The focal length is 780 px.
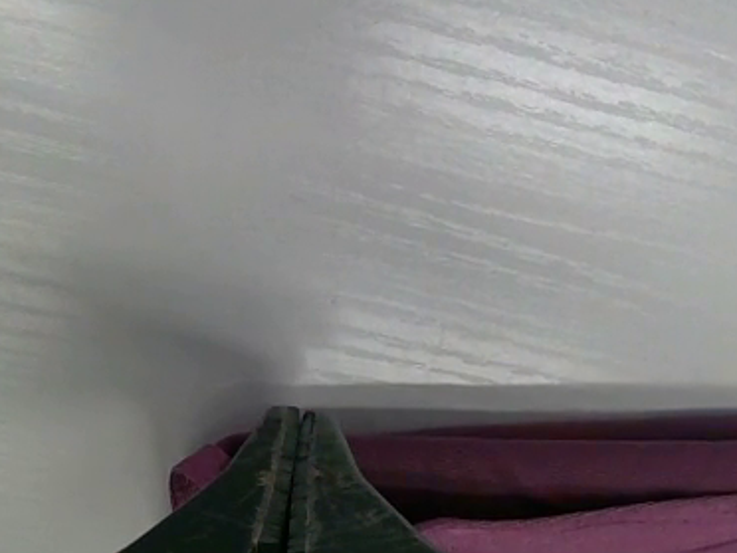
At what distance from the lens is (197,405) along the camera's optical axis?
159mm

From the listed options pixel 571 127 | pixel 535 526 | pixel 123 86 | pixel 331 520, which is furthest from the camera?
pixel 535 526

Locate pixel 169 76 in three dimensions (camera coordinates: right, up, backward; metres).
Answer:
(-0.035, 0.035, -0.138)

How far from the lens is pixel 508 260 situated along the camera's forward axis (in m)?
0.164

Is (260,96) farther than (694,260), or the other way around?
(694,260)

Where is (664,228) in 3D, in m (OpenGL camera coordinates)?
(0.063, 0.010, -0.170)

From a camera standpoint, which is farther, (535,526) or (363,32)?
(535,526)

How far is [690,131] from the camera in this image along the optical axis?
0.539 ft

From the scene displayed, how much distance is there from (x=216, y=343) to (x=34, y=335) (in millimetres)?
35

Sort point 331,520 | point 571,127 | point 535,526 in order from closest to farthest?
point 331,520 → point 571,127 → point 535,526

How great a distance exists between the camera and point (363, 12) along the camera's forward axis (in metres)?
0.142

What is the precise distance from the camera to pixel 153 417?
0.517 feet

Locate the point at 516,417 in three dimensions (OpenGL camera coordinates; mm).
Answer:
(34, -33, -178)

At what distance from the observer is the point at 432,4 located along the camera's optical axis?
14.4 cm

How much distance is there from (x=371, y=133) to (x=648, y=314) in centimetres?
7.7

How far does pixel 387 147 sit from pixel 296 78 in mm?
22

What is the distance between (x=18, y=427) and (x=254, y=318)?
0.053 metres

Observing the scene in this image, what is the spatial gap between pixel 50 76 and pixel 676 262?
0.435ft

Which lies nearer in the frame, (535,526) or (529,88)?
(529,88)

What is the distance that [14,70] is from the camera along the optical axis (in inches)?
5.18

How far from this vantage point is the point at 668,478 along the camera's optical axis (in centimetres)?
18.6

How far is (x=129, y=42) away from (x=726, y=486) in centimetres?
16.8

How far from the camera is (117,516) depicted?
163 millimetres
